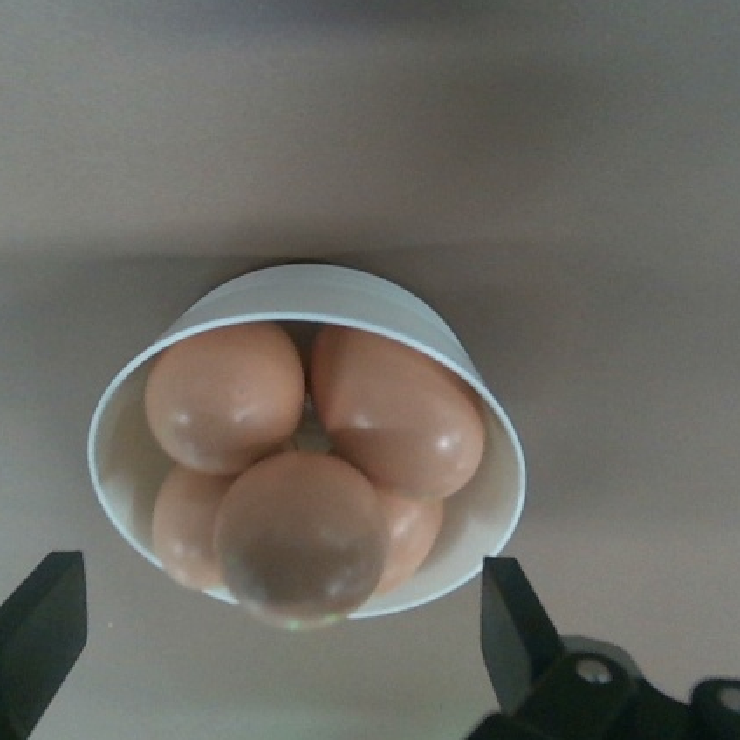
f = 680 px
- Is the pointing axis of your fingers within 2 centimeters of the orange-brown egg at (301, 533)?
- yep
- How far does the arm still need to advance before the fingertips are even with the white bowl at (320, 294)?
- Approximately 2.1 centimeters.
